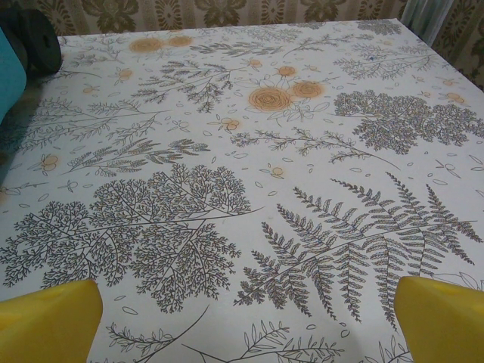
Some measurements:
To line up with the wheel at pixel (38, 41), the gripper must shift left.
The along-axis distance from the fingertips to the wheel at pixel (38, 41) works out to 24.2 cm.
To bring the jaws onto the wheel at pixel (38, 41) vertically in the wrist view, the gripper should travel 7.4 cm up.
